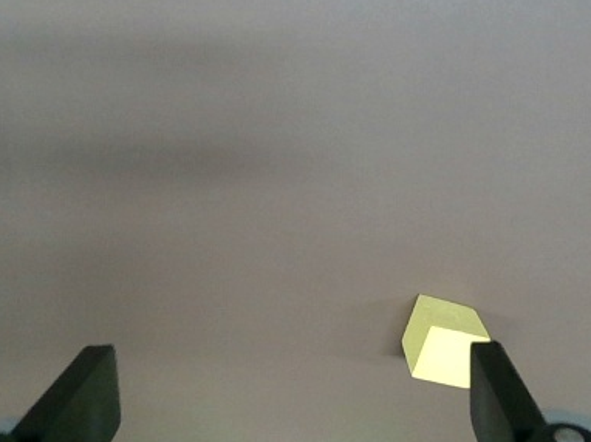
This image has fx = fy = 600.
Q1. Ignoring left-right and up-down, how far ahead of the fingers along the gripper's pointing direction is the yellow block seen at (443, 333)? [centimeters] Answer in JSON.
A1. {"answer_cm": 38.5}

Q2. The yellow block seen at (443, 333), relative to the gripper: left side or right side? Answer in JSON.
A2. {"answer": "right"}

